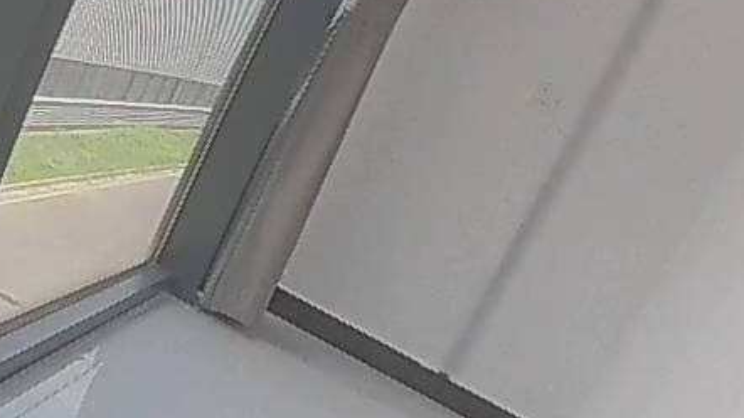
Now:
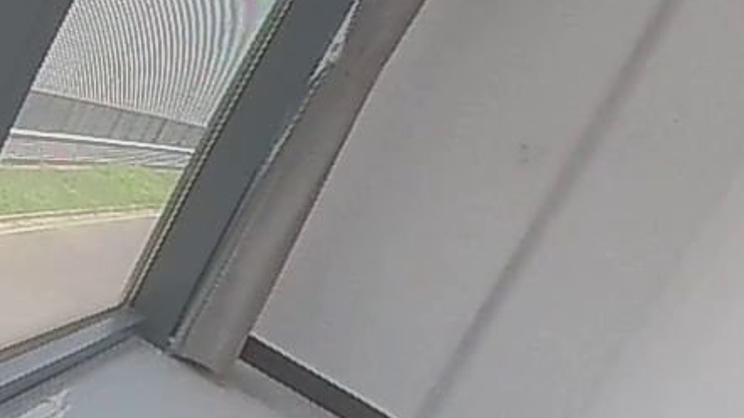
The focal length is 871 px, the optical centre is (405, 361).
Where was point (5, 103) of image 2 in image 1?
[25, 75]
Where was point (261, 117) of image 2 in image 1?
[278, 72]
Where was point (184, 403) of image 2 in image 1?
[214, 357]
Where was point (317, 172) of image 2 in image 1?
[336, 125]
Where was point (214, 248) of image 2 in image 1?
[237, 205]
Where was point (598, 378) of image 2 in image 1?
[624, 320]
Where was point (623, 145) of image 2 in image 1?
[642, 86]
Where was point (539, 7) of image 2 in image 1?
out of view
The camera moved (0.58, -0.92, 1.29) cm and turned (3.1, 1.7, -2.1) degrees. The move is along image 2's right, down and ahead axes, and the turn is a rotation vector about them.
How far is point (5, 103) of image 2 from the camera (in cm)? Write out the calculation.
Match in image 1: (25, 75)
Lens distortion: too large to triangulate
Depth ≈ 97.4 cm
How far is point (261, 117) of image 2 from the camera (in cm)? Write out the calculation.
Match in image 1: (278, 72)
Lens distortion: too large to triangulate
Depth ≈ 240.8 cm
